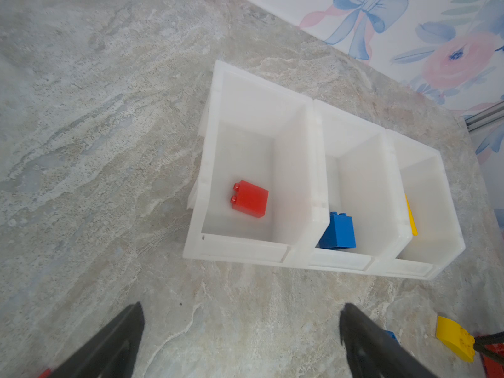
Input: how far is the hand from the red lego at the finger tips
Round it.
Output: 0.17 m
